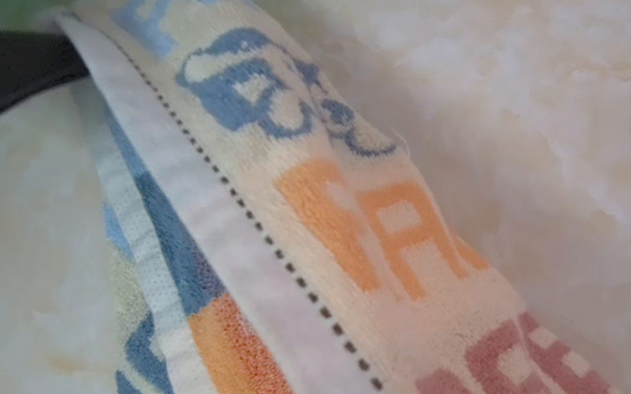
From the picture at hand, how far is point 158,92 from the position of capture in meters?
0.171

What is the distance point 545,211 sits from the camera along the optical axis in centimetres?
18.4

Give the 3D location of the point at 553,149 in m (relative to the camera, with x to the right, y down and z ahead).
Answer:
(0.102, -0.020, 0.190)

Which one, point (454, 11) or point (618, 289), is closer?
point (618, 289)

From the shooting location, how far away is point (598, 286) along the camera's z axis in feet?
0.554

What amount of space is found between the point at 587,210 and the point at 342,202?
0.112m

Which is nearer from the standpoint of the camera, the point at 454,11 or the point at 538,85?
the point at 538,85

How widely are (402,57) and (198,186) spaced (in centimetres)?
12.1

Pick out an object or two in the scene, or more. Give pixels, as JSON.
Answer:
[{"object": "cream lettered towel", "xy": [400, 240]}]

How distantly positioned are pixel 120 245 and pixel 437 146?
14.5 cm

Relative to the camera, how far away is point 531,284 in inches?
6.98

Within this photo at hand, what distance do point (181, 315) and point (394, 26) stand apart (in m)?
0.150

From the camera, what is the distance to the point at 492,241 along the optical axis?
18.7 cm

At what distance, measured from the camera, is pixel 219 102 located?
162 millimetres

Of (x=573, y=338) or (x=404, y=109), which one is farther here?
(x=404, y=109)

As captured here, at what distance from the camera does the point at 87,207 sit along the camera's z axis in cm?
24.9

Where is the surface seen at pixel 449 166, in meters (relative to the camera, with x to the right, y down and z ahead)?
(0.059, -0.013, 0.202)

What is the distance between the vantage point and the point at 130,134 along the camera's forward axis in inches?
6.28
